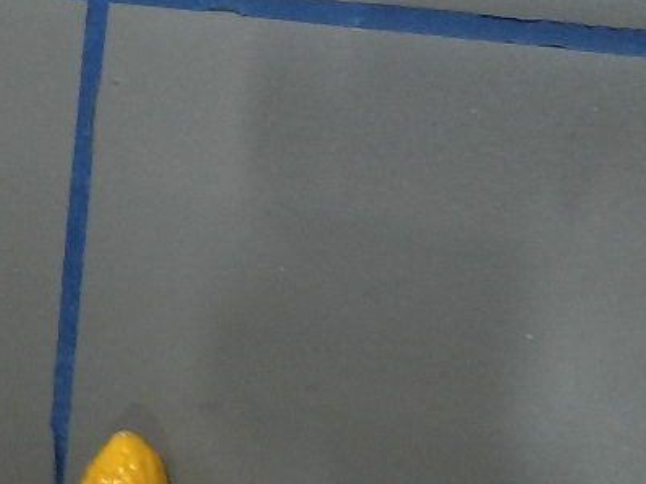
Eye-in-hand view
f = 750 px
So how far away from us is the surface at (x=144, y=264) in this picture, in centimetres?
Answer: 32.8 cm.
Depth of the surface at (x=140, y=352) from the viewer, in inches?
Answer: 13.0 in.
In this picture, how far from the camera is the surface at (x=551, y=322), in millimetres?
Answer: 294 mm.
